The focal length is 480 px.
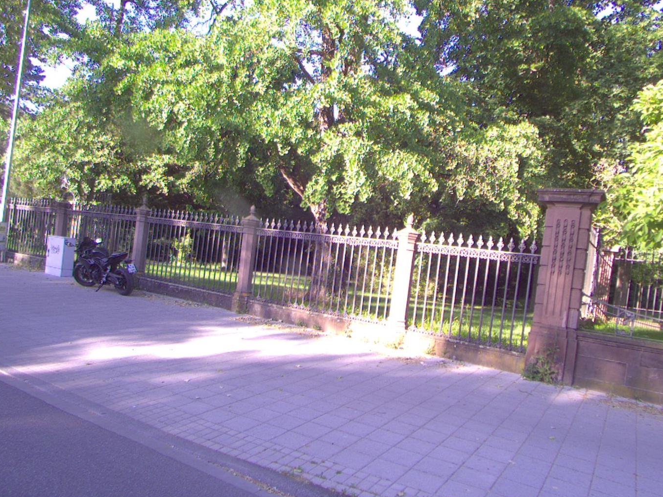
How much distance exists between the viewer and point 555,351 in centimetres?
675

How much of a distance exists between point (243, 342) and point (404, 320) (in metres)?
2.73

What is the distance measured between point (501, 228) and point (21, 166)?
19883 millimetres

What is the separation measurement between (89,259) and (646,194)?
1097 cm

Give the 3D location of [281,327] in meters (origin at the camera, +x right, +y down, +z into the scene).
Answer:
(-0.94, 1.46, 9.17)

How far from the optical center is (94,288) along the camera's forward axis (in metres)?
11.9

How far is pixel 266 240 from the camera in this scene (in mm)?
10301

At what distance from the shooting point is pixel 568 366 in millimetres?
6709

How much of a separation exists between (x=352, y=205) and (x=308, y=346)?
3.22 meters

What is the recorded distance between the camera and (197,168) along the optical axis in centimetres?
1672

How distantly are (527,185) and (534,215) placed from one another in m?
2.59

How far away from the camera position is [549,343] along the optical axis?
6.83 meters

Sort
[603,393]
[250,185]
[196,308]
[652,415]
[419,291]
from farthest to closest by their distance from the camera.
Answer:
[250,185]
[196,308]
[419,291]
[603,393]
[652,415]

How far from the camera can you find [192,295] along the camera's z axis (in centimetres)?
1114

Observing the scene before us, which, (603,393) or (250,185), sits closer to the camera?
(603,393)

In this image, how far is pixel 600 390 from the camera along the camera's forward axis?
21.5 ft

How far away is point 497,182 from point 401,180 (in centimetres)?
257

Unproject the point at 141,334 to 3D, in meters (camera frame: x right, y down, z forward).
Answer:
(-2.96, 1.31, 7.62)

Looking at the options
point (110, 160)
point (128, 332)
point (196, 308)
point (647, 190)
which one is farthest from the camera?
point (110, 160)

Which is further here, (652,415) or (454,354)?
(454,354)

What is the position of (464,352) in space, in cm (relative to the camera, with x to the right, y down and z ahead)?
(214, 162, 763)

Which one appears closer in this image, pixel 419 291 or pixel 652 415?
pixel 652 415

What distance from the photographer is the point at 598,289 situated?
13.4m
